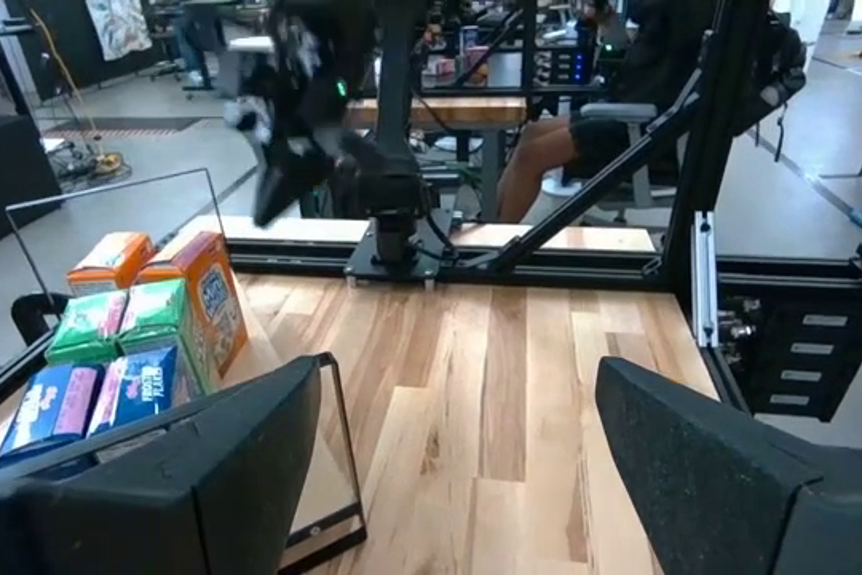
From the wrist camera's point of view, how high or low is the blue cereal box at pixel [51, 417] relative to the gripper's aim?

103 mm down

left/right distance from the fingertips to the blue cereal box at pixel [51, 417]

209 mm left

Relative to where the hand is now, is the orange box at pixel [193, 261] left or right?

left

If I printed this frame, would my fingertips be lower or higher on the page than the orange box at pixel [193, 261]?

lower

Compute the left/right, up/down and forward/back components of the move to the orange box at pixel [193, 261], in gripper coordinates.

199 mm left; 68 mm down; 316 mm forward

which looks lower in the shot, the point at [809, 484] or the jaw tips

the point at [809, 484]

